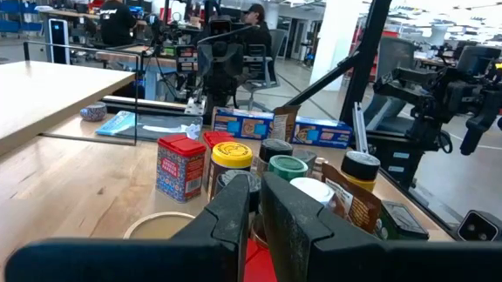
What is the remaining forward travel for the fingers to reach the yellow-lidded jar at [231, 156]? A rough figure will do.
0.20 m forward.
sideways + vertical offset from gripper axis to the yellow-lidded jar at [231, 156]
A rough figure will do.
0.01 m left and 0.08 m down.
